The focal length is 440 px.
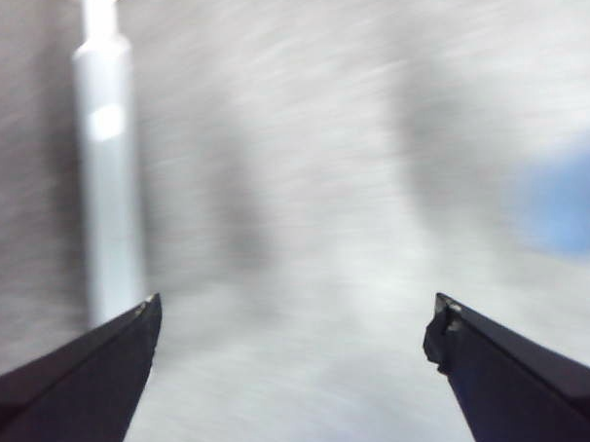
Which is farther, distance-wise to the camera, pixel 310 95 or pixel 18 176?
pixel 310 95

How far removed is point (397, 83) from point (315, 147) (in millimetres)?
101

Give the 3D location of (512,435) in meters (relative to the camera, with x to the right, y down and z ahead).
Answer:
(0.046, 0.046, 0.094)

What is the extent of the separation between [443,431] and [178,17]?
1.008 feet

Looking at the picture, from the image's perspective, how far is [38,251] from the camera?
0.20 meters

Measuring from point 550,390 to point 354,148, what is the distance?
23.9cm

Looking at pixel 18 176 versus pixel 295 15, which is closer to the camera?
pixel 18 176

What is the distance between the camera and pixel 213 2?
0.28m

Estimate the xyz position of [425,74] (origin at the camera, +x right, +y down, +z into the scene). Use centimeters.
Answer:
(10.6, -11.9, 35.9)

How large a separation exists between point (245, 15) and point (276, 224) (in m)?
0.14

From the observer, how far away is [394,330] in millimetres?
286

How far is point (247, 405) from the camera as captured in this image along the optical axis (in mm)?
229

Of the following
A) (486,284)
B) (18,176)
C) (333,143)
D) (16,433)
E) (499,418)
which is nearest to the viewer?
(16,433)

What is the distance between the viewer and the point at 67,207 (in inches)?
8.34

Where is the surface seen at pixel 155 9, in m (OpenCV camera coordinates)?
(-0.082, -0.124, 0.261)

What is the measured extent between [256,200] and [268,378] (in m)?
0.10

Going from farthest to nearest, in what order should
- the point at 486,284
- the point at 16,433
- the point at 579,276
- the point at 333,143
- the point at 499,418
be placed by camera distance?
the point at 579,276, the point at 486,284, the point at 333,143, the point at 499,418, the point at 16,433

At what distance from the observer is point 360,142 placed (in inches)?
12.20

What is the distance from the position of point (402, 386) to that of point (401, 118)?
7.50 inches

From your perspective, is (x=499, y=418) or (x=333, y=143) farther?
(x=333, y=143)

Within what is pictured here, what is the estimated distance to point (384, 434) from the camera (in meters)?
0.26

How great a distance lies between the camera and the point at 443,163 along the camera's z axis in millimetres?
346

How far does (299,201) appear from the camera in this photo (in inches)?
10.82
